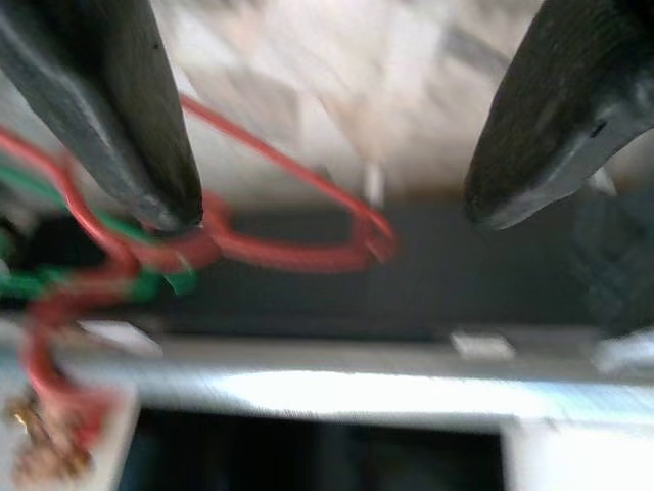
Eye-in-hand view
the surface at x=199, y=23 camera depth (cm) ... 91.0
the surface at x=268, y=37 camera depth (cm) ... 92.9
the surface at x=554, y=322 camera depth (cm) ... 83.8
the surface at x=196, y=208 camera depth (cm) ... 9.3
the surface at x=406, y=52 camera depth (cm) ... 93.5
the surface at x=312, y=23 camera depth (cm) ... 89.3
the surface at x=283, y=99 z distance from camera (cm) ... 107.8
